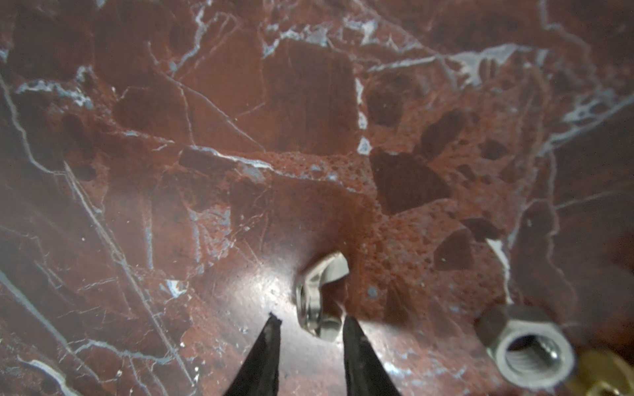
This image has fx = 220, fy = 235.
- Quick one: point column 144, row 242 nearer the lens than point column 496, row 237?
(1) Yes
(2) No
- 2
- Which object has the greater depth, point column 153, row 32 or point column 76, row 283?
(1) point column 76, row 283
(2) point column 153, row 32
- 1
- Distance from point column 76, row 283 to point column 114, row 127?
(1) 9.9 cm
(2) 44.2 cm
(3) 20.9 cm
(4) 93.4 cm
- 1
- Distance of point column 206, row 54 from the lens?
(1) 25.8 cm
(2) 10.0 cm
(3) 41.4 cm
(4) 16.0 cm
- 2
